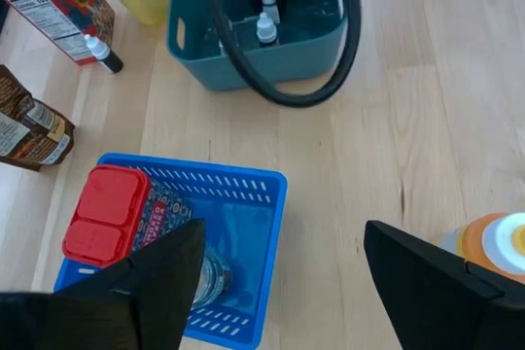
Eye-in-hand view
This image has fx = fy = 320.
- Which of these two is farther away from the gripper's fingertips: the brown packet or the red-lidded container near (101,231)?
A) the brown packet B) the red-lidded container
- A)
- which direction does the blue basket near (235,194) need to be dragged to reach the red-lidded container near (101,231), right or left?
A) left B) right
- A)
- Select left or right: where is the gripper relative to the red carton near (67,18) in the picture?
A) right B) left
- A)
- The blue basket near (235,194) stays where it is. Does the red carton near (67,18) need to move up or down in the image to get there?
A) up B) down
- B)
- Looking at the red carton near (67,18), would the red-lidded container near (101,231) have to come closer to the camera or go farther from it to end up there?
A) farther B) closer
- A)
